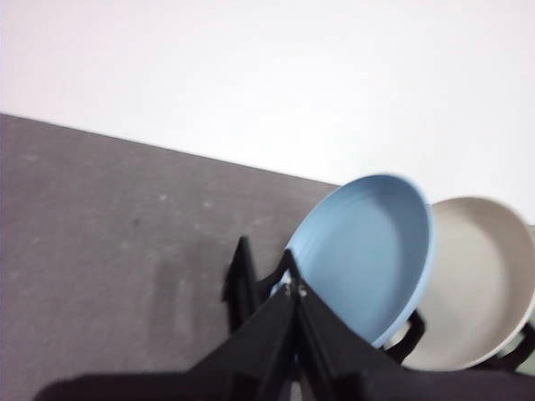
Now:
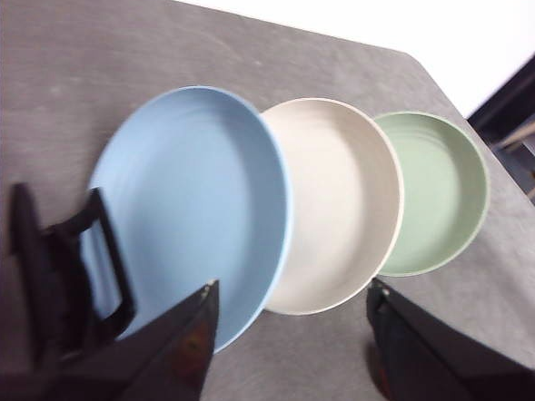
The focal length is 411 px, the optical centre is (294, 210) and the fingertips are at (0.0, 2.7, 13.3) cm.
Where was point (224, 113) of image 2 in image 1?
[385, 195]
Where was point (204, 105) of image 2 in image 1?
[370, 191]
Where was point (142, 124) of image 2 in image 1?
[321, 212]
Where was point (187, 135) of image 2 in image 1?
[355, 215]
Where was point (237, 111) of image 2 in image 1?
[398, 189]
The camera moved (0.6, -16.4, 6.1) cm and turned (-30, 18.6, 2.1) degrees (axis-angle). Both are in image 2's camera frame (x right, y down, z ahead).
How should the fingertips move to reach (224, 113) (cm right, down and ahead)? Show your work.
Match in image 1: (385, 195)
Lens distortion: small
Corrected for the turn = (385, 195) rotated by (30, -18.6, -2.1) degrees = (245, -48)
Shift in y = -48 − 113 = -161 px
Pixels from centre = -48 − 210 = -258 px
Depth = (focal length × move down − pixels from centre × move ahead) ÷ shift = (411 × (-16.4) − (-258) × 6.1) ÷ (-161) = (-6740.4 − (-1573.8)) ÷ (-161) = -5166.6 ÷ (-161) = 32.1 cm
Right of the camera = (x − centre x) × depth ÷ focal length = (224 − 294) × 32.1 ÷ 411 = -5.5 cm
Down from the camera = (y − centre y) × depth ÷ focal length = (113 − 210) × 32.1 ÷ 411 = -7.6 cm
From the fingertips = (right, down, depth) − fingertips = (-5.5, -7.6, 32.1) − (0.0, 2.7, 13.3) = (-5.5, -10.3, 18.8) cm
Would the fingertips close on that exact spot? no
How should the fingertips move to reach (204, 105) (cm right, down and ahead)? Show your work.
Match in image 1: (370, 191)
Lens distortion: small
Corrected for the turn = (370, 191) rotated by (30, -18.6, -2.1) degrees = (228, -55)
Shift in y = -55 − 105 = -160 px
Pixels from centre = -55 − 210 = -265 px
Depth = (focal length × move down − pixels from centre × move ahead) ÷ shift = (411 × (-16.4) − (-265) × 6.1) ÷ (-160) = (-6740.4 − (-1616.5)) ÷ (-160) = -5123.9 ÷ (-160) = 32.0 cm
Right of the camera = (x − centre x) × depth ÷ focal length = (204 − 294) × 32.0 ÷ 411 = -7.0 cm
Down from the camera = (y − centre y) × depth ÷ focal length = (105 − 210) × 32.0 ÷ 411 = -8.2 cm
From the fingertips = (right, down, depth) − fingertips = (-7.0, -8.2, 32.0) − (0.0, 2.7, 13.3) = (-7.0, -10.9, 18.7) cm
Would the fingertips close on that exact spot? no
